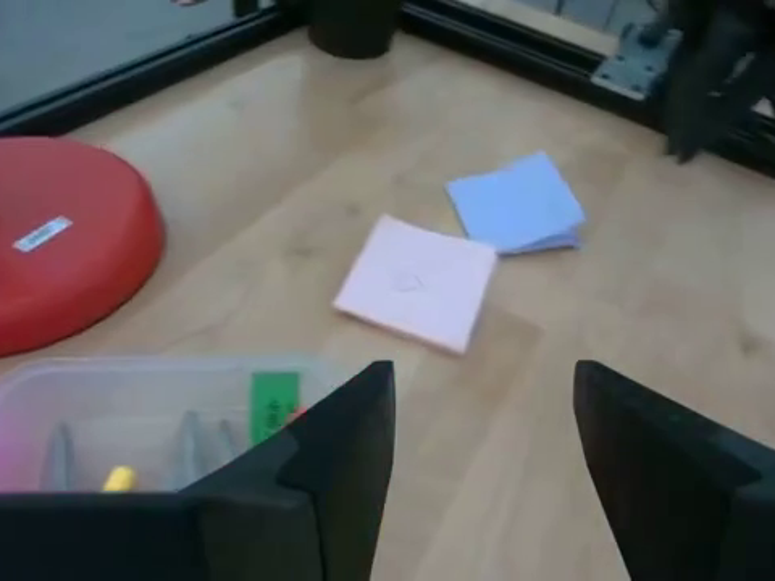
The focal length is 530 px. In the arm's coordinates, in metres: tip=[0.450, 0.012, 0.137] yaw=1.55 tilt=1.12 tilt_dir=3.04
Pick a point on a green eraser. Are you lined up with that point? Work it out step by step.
Green eraser: pixel (276, 386)
Spot straight below the gripper: (406, 578)
Error right in the image ≈ -0.063 m
Error up in the image ≈ 0.063 m
Image right, in the arm's axes = (cos(yaw), sin(yaw)) = (cos(1.55), sin(1.55)) = (0.021, 1.000)
Image up, in the arm's axes = (-sin(yaw), cos(yaw)) = (-1.000, 0.021)
Move = error right · image right + error up · image up = -0.063 · (0.021, 1.000) + 0.063 · (-1.000, 0.021) = (-0.064, -0.062) m
Goal = tip + move = (0.450, 0.012) + (-0.064, -0.062) = (0.386, -0.050) m
Distance to move = √((-0.064)² + (-0.062)²) = 0.089 m
Lined up (within 0.02 m)? 0.089 ≥ 0.02, so no
